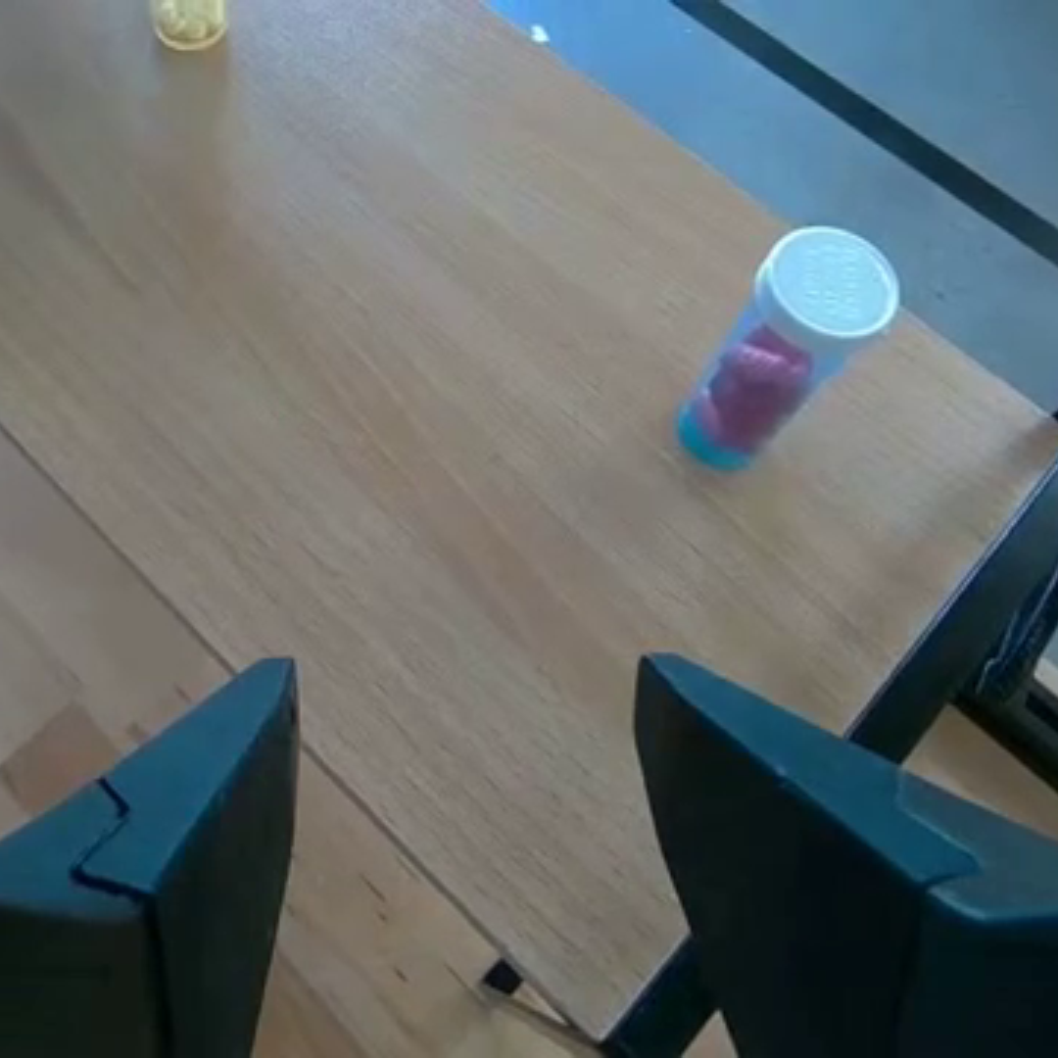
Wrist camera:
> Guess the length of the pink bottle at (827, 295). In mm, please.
64
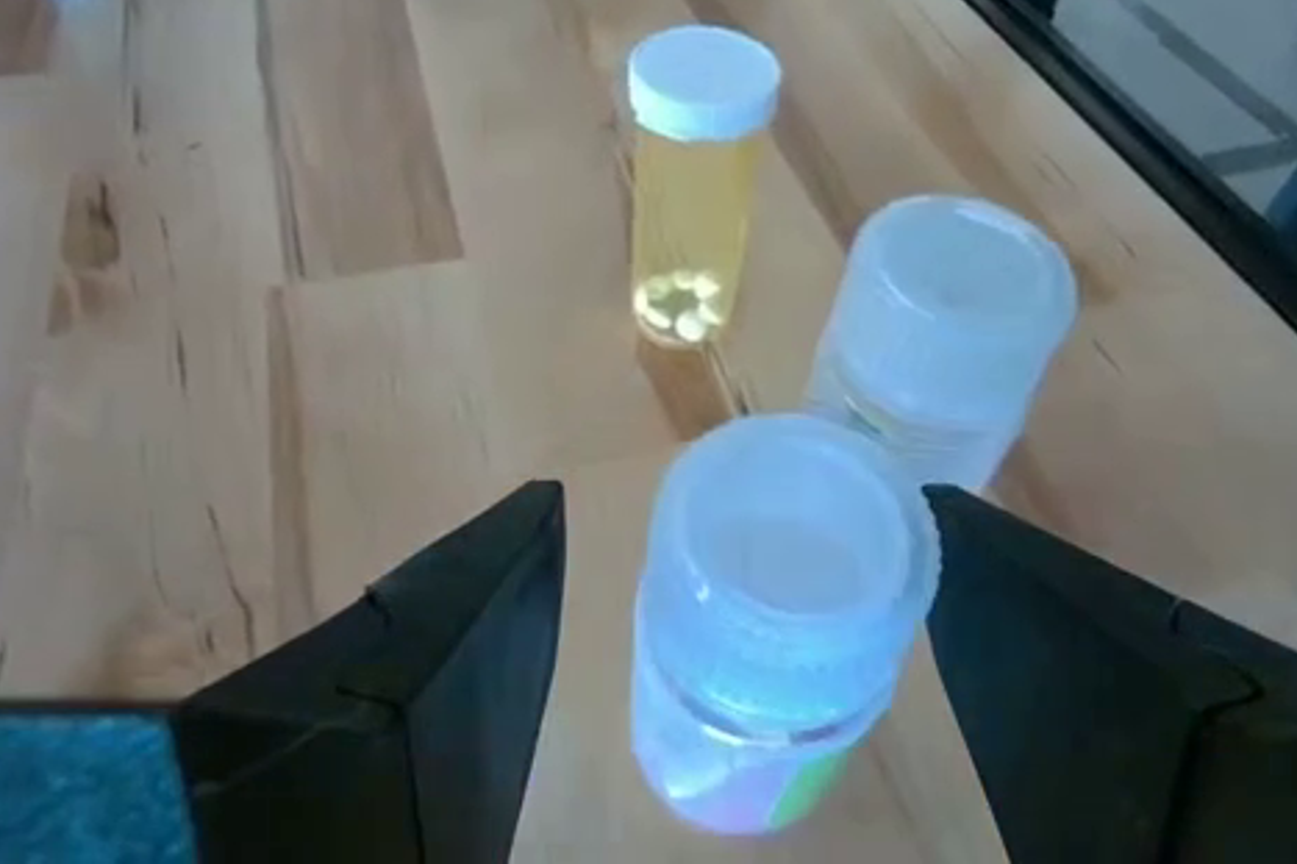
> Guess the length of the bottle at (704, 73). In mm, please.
64
